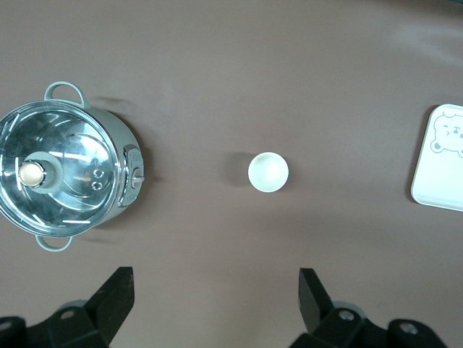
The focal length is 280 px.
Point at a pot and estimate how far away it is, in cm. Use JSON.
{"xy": [73, 170], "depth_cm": 56.8}
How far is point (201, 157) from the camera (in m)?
0.619
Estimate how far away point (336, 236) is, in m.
0.638
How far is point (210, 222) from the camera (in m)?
0.636
